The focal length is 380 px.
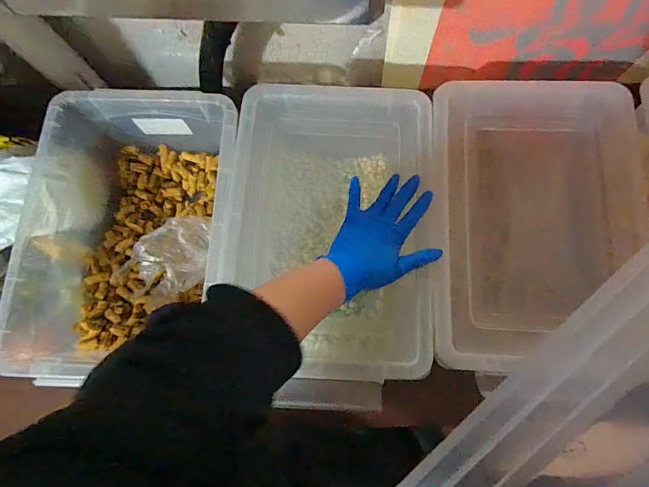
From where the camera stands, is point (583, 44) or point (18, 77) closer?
point (583, 44)

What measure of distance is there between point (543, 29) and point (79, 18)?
83.0cm

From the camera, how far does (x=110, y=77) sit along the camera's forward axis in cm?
83.2

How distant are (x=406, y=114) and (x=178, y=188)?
424 mm

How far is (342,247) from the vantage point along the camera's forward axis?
0.48 meters

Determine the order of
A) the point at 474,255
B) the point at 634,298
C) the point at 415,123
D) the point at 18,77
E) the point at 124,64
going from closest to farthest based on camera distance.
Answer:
the point at 634,298, the point at 474,255, the point at 415,123, the point at 124,64, the point at 18,77

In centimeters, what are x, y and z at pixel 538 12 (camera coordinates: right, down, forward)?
(34.2, -36.8, 57.5)

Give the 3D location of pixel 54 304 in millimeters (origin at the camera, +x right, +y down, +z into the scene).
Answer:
(-405, 92, 601)

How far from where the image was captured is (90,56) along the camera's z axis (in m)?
0.79

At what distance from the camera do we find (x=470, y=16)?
0.59 meters

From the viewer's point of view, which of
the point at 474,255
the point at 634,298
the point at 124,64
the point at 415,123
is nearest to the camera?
the point at 634,298

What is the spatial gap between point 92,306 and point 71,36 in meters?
0.51

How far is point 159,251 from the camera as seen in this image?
62.2 centimetres

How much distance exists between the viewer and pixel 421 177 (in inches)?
20.09

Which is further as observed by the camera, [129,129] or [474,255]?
[129,129]

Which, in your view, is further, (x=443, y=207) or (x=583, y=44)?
(x=583, y=44)

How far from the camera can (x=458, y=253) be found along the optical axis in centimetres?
47.1

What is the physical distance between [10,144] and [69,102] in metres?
0.12

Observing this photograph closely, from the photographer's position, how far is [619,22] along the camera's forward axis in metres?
0.56

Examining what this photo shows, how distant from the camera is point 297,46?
739 millimetres

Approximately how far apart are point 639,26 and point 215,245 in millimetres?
736

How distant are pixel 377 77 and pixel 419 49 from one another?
0.428 feet

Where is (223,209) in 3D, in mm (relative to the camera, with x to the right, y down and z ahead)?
(-132, -45, 511)
